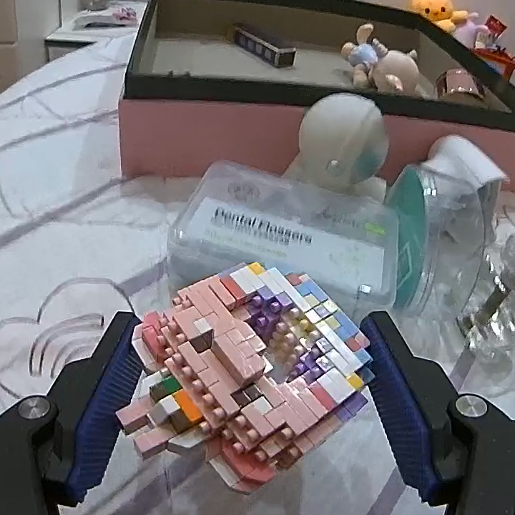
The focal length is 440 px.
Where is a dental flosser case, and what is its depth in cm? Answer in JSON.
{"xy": [280, 237], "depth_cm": 16.8}
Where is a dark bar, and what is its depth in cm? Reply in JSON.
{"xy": [264, 47], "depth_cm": 37.0}
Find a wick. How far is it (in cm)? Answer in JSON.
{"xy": [502, 308], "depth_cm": 18.6}
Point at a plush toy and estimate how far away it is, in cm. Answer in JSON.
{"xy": [377, 65], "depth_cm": 33.3}
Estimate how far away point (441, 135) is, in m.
0.241
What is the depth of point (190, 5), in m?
0.391
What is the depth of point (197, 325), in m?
0.099
